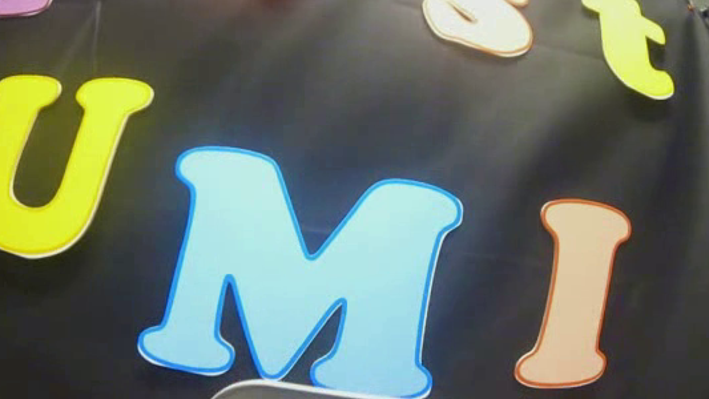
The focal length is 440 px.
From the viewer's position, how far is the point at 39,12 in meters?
0.516

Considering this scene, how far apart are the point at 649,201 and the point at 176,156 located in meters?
0.675

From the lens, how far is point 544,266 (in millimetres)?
500

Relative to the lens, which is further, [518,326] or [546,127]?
[546,127]

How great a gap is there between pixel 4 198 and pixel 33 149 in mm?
90

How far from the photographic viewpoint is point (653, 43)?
0.626 meters

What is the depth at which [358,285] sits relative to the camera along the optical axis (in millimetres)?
462

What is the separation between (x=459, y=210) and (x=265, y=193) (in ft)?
0.758

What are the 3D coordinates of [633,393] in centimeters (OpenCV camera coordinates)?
(41.8, 31.7, 46.6)

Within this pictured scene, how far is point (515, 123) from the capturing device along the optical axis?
54.3cm

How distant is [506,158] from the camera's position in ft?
1.728

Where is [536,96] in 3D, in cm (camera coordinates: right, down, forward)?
(26.1, -17.3, 55.8)

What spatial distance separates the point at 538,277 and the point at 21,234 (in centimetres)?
69.0

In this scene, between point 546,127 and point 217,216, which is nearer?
point 217,216

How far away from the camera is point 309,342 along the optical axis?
0.442 metres

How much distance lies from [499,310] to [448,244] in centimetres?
11.5

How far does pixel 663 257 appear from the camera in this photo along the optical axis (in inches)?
20.35

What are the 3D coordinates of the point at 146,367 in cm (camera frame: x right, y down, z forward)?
(-25.0, 22.3, 42.6)

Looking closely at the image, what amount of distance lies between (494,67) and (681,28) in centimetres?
57.6

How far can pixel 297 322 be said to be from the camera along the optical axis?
44.5 cm

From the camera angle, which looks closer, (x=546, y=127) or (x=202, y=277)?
(x=202, y=277)
